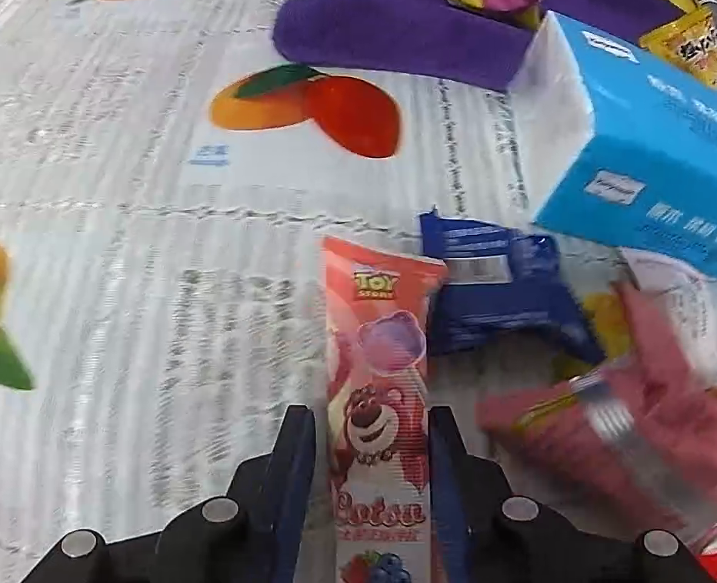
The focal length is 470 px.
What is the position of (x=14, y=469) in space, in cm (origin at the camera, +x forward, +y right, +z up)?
(10.5, -10.1, -5.1)

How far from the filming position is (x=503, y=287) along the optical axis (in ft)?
0.470

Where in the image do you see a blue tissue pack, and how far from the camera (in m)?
(660, 166), 0.142 m

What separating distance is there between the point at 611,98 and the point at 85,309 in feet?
0.633

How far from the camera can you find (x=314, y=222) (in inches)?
6.37

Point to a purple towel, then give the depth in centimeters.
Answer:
(376, 19), 18.6 centimeters

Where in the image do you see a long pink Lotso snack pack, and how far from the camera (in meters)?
[379,380], 0.108 meters

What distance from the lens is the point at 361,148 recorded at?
183 mm

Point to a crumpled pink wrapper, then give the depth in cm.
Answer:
(669, 420), 9.6 cm

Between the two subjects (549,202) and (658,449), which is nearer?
(658,449)

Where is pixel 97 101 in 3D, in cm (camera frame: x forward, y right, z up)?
(17.5, -11.6, 8.5)

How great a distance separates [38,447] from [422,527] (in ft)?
0.358

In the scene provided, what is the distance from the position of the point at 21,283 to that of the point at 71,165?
0.176 feet

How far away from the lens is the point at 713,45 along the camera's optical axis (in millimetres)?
244

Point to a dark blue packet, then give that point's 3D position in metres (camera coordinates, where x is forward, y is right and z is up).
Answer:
[498,297], at (0.141, 0.043, -0.002)

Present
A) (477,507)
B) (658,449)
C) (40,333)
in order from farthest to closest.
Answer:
(40,333), (658,449), (477,507)

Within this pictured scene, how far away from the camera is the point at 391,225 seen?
16.8 centimetres

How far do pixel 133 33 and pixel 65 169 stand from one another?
9.9 centimetres

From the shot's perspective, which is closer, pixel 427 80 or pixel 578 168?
pixel 578 168

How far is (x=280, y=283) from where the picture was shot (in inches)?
5.86

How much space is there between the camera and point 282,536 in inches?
2.67

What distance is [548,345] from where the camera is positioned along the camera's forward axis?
15.4 cm
